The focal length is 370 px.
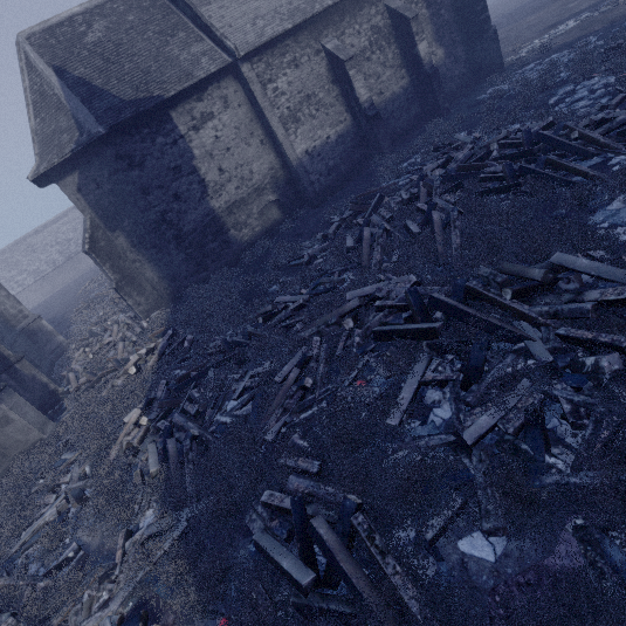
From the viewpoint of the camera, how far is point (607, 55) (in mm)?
13364

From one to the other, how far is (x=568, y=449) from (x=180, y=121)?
54.3ft

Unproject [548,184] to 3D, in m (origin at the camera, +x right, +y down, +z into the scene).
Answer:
(5.43, -2.98, 8.70)

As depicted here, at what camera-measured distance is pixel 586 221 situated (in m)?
7.40

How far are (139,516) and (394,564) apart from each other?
5.28 m

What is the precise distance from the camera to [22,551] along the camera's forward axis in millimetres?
7951

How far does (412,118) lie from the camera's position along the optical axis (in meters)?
20.1

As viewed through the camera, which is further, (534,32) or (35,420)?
(534,32)

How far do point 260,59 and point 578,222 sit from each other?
1428 cm

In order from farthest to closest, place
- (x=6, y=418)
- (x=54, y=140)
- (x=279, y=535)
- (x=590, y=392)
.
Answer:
(x=54, y=140) → (x=6, y=418) → (x=279, y=535) → (x=590, y=392)

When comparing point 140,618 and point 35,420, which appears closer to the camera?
point 140,618

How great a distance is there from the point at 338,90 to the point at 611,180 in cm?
1365

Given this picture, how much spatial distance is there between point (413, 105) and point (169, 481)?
2084cm

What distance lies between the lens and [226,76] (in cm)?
1568

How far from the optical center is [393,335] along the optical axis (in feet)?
23.0

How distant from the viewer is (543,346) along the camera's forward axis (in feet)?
17.6

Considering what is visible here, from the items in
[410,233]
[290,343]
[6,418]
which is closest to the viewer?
[290,343]

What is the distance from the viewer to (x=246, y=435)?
273 inches

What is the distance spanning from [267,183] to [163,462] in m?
13.7

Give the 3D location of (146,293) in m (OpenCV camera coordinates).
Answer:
(-7.80, -0.94, 17.47)

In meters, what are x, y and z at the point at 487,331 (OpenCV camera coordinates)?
(2.80, 0.30, 6.05)

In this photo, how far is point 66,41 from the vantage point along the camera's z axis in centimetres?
1479

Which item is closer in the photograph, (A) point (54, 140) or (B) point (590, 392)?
(B) point (590, 392)
